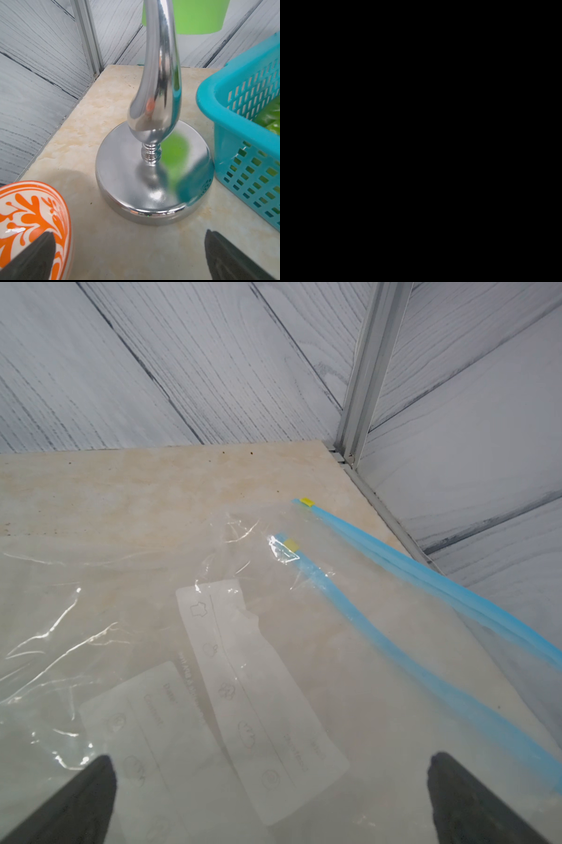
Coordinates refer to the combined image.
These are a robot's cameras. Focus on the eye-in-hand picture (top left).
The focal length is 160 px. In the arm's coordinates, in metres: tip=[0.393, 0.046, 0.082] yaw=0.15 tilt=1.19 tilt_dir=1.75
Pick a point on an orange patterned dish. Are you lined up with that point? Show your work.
Orange patterned dish: pixel (5, 230)
Going straight down, the gripper lands at: (133, 257)
Offset right in the picture ≈ -0.121 m
Offset up in the picture ≈ 0.019 m
Picture right, in the arm's axes = (cos(yaw), sin(yaw)) = (cos(0.15), sin(0.15)) = (0.989, 0.149)
Picture up, in the arm's axes = (-sin(yaw), cos(yaw)) = (-0.149, 0.989)
Move = offset right × picture right + offset up × picture up = -0.121 × (0.989, 0.149) + 0.019 × (-0.149, 0.989) = (-0.122, 0.001) m
Target = tip + move = (0.393, 0.046) + (-0.122, 0.001) = (0.271, 0.047) m
Distance to move = √((-0.122)² + 0.001²) = 0.122 m
Lined up (within 0.02 m)? 0.122 ≥ 0.02, so no
